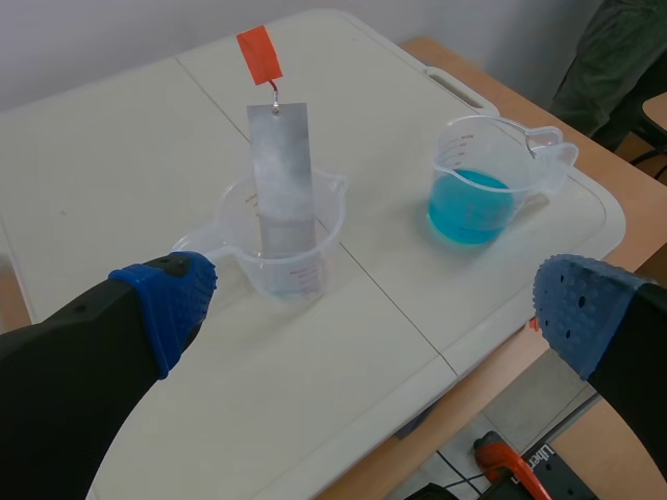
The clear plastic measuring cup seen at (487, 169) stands three inches high.
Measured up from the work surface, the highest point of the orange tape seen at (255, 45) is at seven inches.
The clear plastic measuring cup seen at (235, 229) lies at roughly thirteen inches from the camera.
